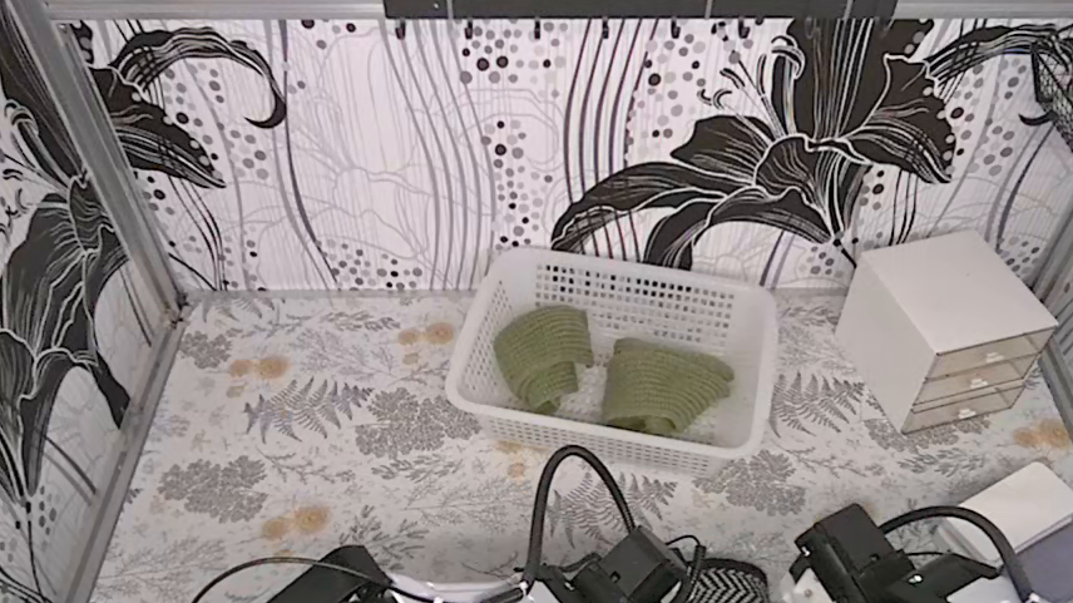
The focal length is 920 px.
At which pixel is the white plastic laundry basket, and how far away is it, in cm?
(683, 360), 105.3 cm
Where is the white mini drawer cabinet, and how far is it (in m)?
(942, 330), 0.999 m
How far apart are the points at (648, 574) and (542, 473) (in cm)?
12.0
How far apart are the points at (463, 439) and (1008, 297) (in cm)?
64.8
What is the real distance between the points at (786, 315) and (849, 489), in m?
0.276
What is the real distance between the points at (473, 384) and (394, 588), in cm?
53.9
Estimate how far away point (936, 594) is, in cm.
63.7
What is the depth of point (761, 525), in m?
1.007
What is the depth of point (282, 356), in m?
1.176
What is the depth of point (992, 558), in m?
0.933
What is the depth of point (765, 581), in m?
0.918
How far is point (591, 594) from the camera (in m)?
0.745
